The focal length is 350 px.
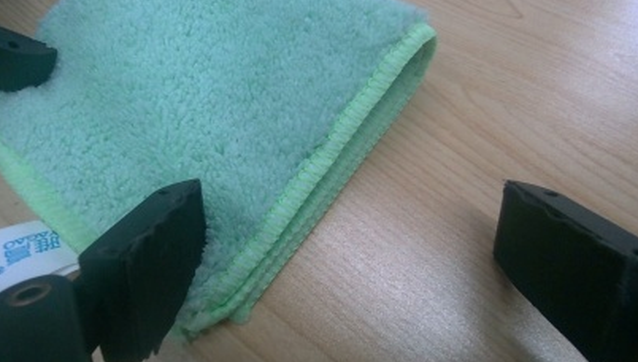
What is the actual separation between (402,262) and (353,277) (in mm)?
15

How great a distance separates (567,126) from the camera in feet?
0.387

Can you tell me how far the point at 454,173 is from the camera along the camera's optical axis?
11.2 cm

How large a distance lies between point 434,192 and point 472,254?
0.85 inches

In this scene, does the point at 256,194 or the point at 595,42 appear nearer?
the point at 256,194

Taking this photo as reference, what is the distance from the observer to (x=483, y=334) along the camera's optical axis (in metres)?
0.090

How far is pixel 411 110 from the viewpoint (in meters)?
0.124

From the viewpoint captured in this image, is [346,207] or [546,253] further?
[346,207]

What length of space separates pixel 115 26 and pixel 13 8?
0.088 metres

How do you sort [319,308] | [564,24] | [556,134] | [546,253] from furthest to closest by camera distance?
[564,24] > [556,134] > [319,308] > [546,253]

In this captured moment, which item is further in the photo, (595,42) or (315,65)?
(595,42)

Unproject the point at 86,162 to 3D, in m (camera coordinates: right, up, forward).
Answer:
(-0.066, 0.005, 0.098)

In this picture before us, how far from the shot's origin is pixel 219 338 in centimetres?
9.2

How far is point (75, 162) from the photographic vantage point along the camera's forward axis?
0.098 metres

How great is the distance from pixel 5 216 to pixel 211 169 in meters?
0.067

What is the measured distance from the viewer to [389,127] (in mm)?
121

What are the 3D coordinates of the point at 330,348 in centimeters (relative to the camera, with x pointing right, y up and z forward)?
(0.3, -4.4, 9.0)

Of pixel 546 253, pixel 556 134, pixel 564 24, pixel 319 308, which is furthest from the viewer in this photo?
pixel 564 24

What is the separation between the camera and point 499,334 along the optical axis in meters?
0.090

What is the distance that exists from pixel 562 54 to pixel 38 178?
0.611 feet

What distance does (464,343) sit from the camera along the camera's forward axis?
0.293ft

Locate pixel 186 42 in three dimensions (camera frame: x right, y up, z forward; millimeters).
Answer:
(-45, 47, 116)
